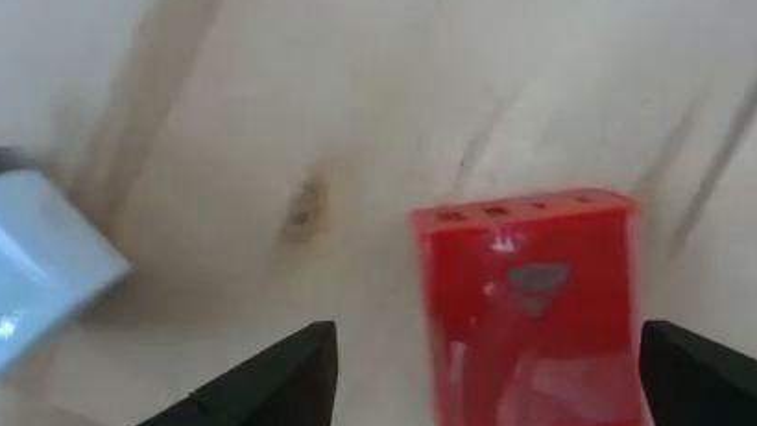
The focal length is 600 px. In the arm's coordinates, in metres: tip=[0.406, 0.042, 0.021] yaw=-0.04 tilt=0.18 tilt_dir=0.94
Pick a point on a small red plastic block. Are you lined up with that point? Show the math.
Small red plastic block: pixel (532, 334)
Going straight down, the gripper lands at: (491, 335)
Error right in the picture: about 0.008 m
Error up in the picture: about -0.001 m
Picture right, in the arm's axes = (cos(yaw), sin(yaw)) = (cos(-0.04), sin(-0.04)) = (0.999, -0.040)
Picture up, in the arm's axes = (-sin(yaw), cos(yaw)) = (0.040, 0.999)
Move = error right * picture right + error up * picture up = 0.008 * (0.999, -0.040) + (-0.001) * (0.040, 0.999) = (0.008, -0.001) m
Goal = tip + move = (0.406, 0.042) + (0.008, -0.001) = (0.414, 0.041) m
Distance to move = sqrt(0.008^2 + (-0.001)^2) = 0.008 m
Lined up (within 0.02 m)? 0.008 < 0.02, so yes
